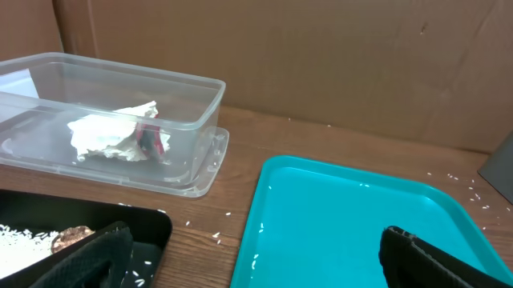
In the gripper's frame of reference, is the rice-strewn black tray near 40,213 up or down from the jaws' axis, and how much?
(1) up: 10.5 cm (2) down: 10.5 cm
2
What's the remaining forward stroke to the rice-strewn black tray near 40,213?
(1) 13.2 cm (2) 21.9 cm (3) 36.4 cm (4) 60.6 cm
1
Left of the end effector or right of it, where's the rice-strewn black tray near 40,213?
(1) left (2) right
1
